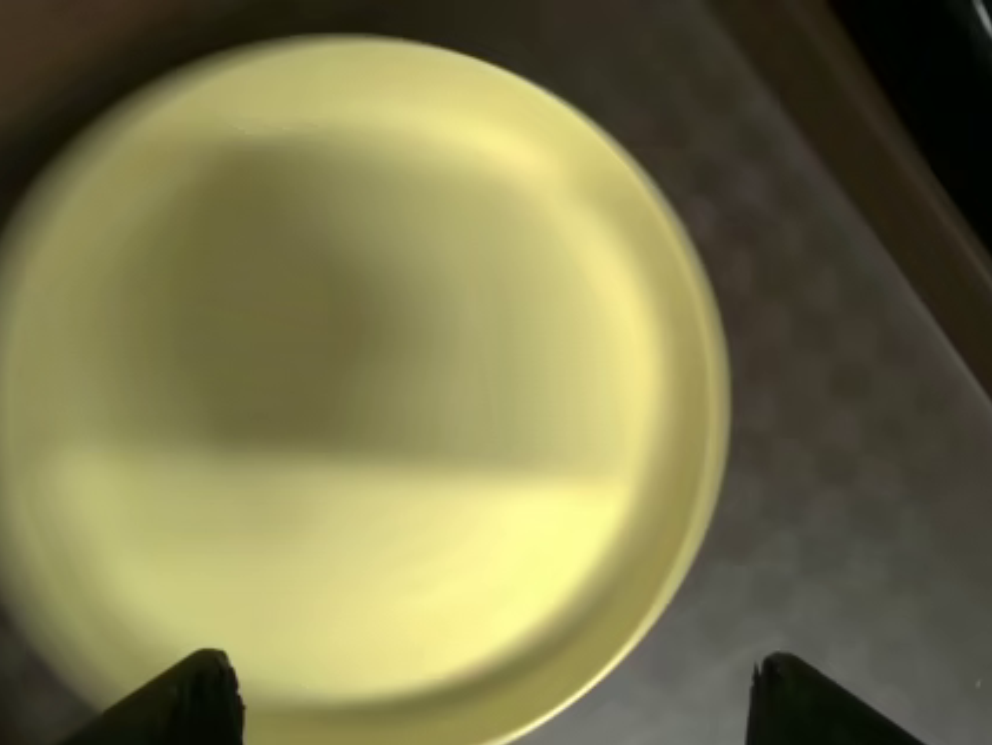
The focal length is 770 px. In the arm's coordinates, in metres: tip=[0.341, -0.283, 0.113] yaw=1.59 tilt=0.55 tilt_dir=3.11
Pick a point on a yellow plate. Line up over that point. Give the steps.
Yellow plate: pixel (338, 378)
Going straight down, the gripper lands at: (469, 590)
Error right in the image ~ -0.037 m
Error up in the image ~ 0.058 m
Image right, in the arm's axes = (cos(yaw), sin(yaw)) = (cos(1.59), sin(1.59)) = (-0.019, 1.000)
Image up, in the arm's axes = (-sin(yaw), cos(yaw)) = (-1.000, -0.019)
Move = error right * image right + error up * image up = -0.037 * (-0.019, 1.000) + 0.058 * (-1.000, -0.019) = (-0.057, -0.038) m
New position = tip + move = (0.341, -0.283) + (-0.057, -0.038) = (0.284, -0.321) m
Distance to move = sqrt((-0.057)**2 + (-0.038)**2) = 0.069 m
Lined up before moving (within 0.02 m)? 0.069 >= 0.02, so no
